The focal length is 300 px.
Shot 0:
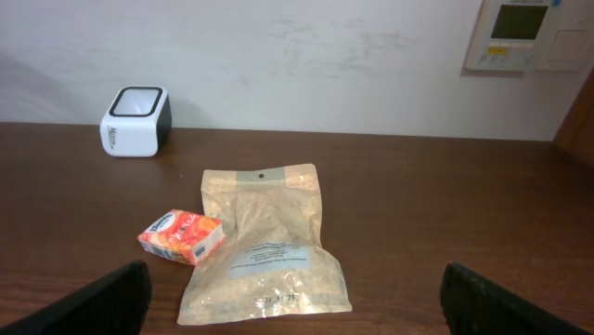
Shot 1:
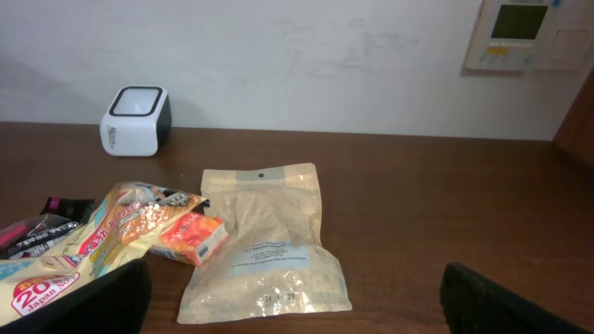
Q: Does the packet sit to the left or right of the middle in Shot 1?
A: Left.
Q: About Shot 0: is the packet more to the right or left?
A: Left.
